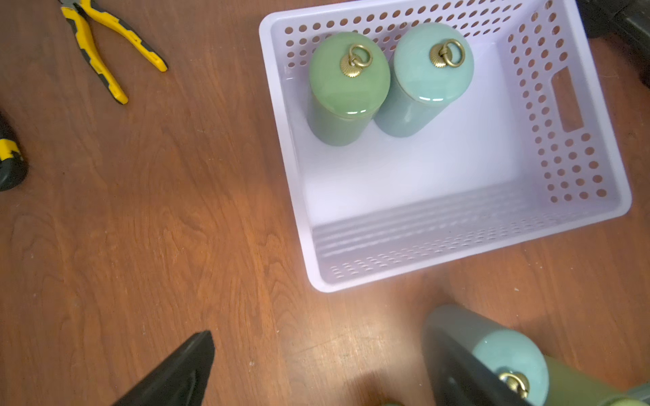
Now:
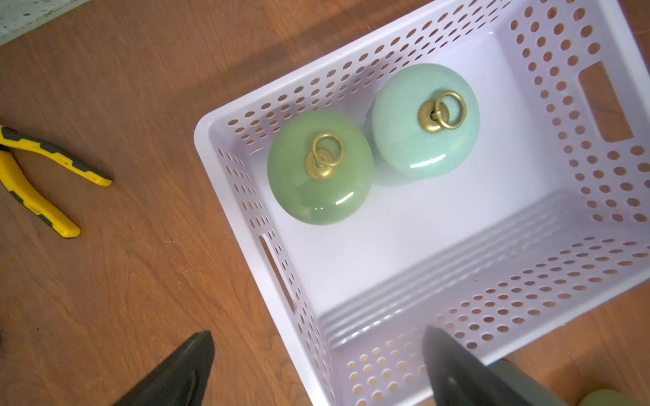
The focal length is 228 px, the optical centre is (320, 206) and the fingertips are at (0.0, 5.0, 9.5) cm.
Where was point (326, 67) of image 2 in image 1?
[368, 9]
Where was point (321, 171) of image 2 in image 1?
[352, 70]
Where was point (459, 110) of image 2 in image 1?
[460, 55]
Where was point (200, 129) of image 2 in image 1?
[266, 22]
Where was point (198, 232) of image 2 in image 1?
[227, 130]
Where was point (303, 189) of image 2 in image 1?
[335, 81]
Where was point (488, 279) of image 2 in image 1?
[460, 232]
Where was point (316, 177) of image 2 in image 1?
[347, 74]
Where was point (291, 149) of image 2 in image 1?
[332, 50]
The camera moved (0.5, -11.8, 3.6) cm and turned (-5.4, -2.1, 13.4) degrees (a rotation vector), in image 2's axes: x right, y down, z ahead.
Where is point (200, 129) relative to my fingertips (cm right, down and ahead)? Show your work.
Match in image 1: (266, 22)
Lens distortion: small, but non-square pixels can throw off triangulation
Estimated depth ≈ 17.3 cm
Right of the camera ≈ -9.1 cm
Down from the camera ≈ -5.6 cm
From the fingertips = (right, down, depth) - fingertips = (-9.1, -5.6, 17.3) - (0.0, 5.0, 9.5) = (-9.1, -10.6, 7.8) cm
Would closing now pinch that exact spot? no
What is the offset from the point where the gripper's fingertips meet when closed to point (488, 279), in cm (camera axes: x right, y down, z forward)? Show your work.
Match in image 1: (460, 232)
Lens distortion: small
Corrected for the turn = (460, 232) rotated by (5.4, 2.1, -13.4) degrees = (472, 176)
Disparity in y = 176 - 279 = -103 px
Pixels from centre = 176 - 206 = -30 px
Depth = (focal length · move down - pixels from centre · move ahead) / disparity = (228 · (-11.8) - (-30) · 3.6) / (-103) = (-2690.4 - (-108)) / (-103) = -2582.4 / (-103) = 25.1 cm
Right of the camera ≈ 18.6 cm
Down from the camera ≈ 7.4 cm
From the fingertips = (right, down, depth) - fingertips = (18.6, 7.4, 25.1) - (0.0, 5.0, 9.5) = (18.6, 2.4, 15.6) cm
Would closing now pinch that exact spot? no
